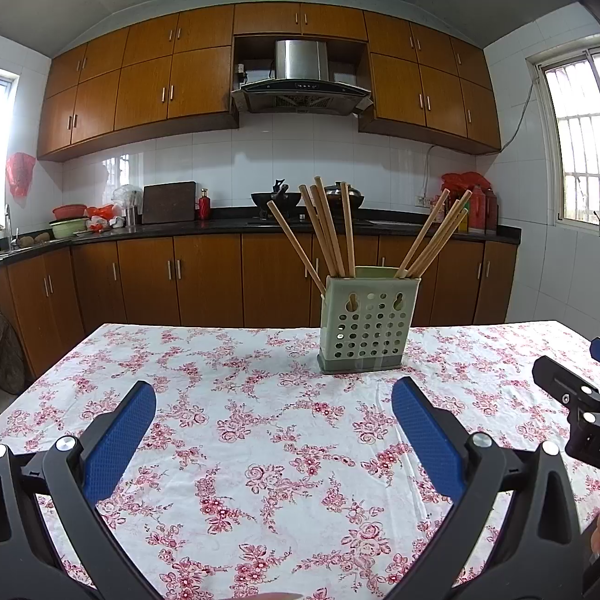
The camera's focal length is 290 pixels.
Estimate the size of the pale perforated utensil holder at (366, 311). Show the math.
True size ≈ 15.3 cm
Edges: (365, 371), (372, 266)
Apparent size = √((372 − 365)² + (371 − 266)²) = 105 px
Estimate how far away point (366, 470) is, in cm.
22.5
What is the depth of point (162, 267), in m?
1.527
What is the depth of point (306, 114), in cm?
176.8
